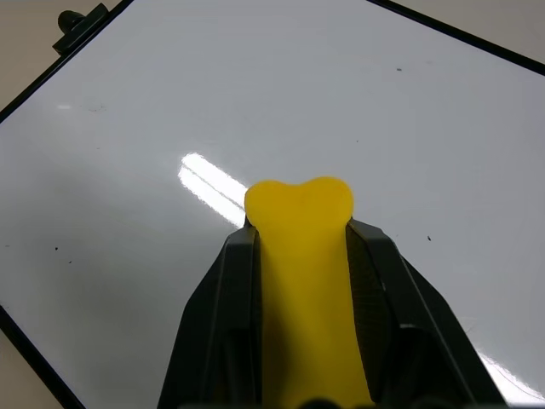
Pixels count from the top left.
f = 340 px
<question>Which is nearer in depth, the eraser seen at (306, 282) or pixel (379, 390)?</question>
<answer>pixel (379, 390)</answer>
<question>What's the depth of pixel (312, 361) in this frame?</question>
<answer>0.084 m</answer>
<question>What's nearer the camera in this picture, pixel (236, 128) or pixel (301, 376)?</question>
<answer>pixel (301, 376)</answer>
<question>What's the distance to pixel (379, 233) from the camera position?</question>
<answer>0.088 m</answer>
